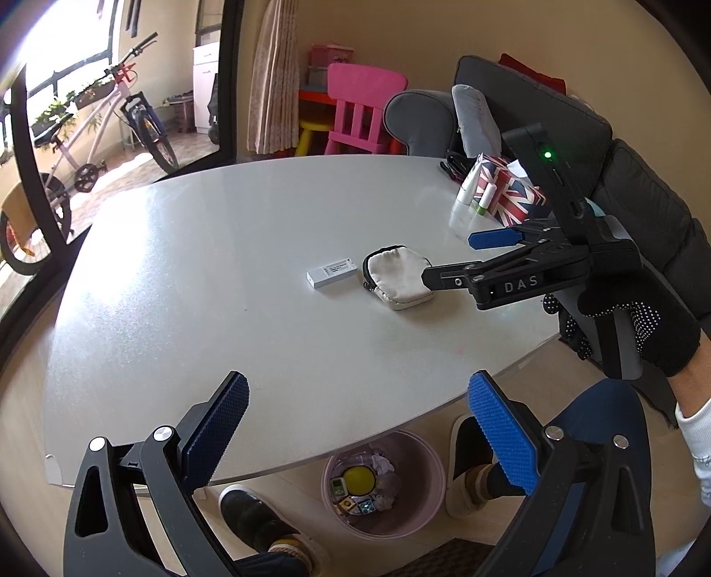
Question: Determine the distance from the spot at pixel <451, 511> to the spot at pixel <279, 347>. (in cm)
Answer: 60.1 cm

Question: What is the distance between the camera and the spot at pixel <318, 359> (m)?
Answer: 0.246 m

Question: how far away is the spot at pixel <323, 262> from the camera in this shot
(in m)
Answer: 0.326 m

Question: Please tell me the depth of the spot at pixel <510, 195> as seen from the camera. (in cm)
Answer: 43.7 cm

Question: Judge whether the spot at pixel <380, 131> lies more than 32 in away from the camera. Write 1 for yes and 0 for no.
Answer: 1

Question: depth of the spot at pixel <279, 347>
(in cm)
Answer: 24.6 cm

